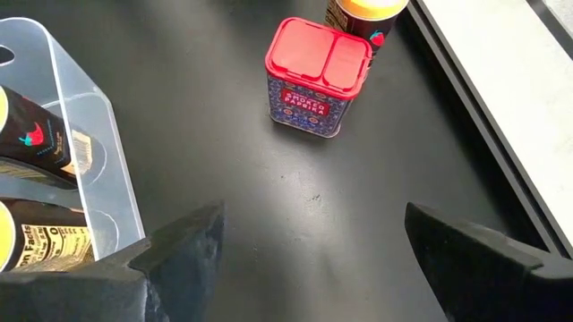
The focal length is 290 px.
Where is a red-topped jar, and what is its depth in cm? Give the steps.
Position in the image: (315, 80)
Opposite edges: (265, 62), (359, 92)
Size in the image = sqrt((359 - 265)^2 + (92 - 62)^2) = 99 px
Actual size: about 6.4 cm
Depth = focal length * actual size / size in the image = 290 * 6.4 / 99 = 18.7 cm
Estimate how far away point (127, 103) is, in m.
0.266
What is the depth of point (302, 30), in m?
0.196
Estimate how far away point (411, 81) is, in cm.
28.5
